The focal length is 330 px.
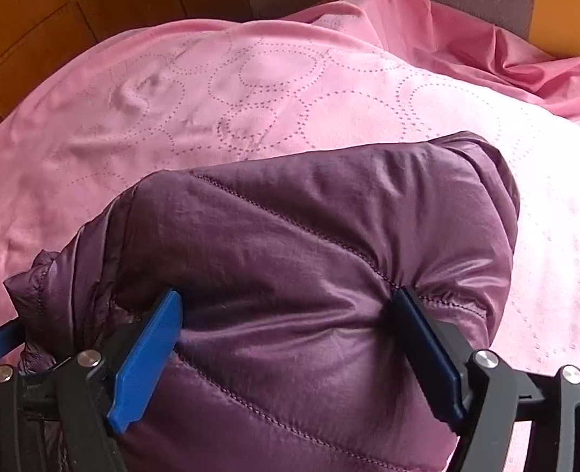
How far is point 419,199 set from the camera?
0.451ft

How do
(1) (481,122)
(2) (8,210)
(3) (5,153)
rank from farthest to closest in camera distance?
(3) (5,153)
(2) (8,210)
(1) (481,122)

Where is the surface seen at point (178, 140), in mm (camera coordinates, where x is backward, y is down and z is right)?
(-361, -109, -130)

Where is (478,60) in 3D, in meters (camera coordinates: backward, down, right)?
(-0.644, -0.425, 0.473)

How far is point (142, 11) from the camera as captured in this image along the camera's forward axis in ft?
2.99

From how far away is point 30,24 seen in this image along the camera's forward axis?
614mm

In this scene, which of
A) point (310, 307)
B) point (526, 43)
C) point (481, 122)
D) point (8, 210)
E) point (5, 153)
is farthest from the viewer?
point (526, 43)

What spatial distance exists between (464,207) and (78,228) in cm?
36.8

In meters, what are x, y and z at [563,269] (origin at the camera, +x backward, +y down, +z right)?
(-0.201, 0.032, 0.222)

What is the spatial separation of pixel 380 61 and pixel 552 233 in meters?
0.29

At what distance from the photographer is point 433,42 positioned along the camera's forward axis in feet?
2.29

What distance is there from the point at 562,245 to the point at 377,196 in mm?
209

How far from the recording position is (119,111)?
0.44m

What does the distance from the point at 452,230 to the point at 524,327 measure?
0.13 meters

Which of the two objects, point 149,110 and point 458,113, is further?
point 149,110

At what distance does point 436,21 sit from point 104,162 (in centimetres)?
83.2

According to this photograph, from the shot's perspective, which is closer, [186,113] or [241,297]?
[241,297]

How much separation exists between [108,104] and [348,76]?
1.257ft

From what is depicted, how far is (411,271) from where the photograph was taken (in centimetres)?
13.2

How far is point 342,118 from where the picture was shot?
1.063ft

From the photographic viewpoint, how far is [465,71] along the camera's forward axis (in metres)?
0.64

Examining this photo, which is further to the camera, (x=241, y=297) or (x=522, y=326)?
(x=522, y=326)

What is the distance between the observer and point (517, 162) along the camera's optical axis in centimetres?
25.9
